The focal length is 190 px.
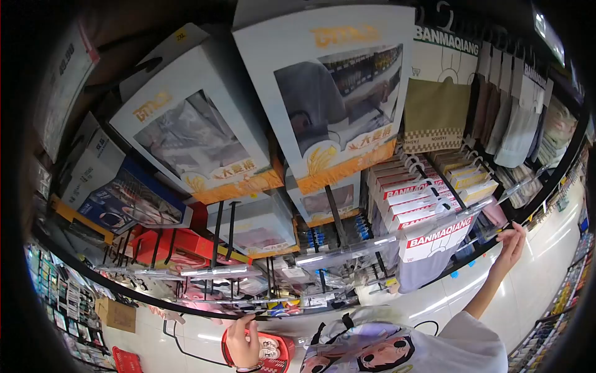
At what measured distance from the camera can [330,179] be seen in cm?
22.3

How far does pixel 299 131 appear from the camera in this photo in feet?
1.066

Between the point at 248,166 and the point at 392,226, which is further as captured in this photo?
the point at 392,226

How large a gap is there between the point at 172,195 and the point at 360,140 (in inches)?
10.30

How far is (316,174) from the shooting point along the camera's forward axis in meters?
0.203

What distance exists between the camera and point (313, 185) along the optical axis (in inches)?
8.72

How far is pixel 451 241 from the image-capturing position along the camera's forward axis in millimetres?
246

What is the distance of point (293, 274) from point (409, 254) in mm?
456

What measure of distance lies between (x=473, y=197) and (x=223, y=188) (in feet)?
1.336

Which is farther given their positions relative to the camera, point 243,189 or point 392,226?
point 392,226

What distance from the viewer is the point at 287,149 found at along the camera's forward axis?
6.30 inches

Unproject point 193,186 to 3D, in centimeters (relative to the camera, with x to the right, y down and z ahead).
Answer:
(-14.9, -0.3, 21.1)

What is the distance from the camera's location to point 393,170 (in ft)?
1.057

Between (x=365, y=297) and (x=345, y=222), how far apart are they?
0.684 meters

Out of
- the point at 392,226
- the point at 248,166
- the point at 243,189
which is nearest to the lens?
the point at 248,166

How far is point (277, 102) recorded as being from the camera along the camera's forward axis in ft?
0.392

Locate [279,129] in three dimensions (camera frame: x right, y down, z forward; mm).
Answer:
(-24, -45, 139)

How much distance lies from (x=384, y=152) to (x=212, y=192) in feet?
0.756

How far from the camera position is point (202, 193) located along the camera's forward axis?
231 millimetres

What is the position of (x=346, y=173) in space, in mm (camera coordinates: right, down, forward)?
(43, -19, 225)

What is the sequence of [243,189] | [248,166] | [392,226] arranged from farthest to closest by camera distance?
[392,226], [243,189], [248,166]

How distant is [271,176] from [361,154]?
4.24 inches
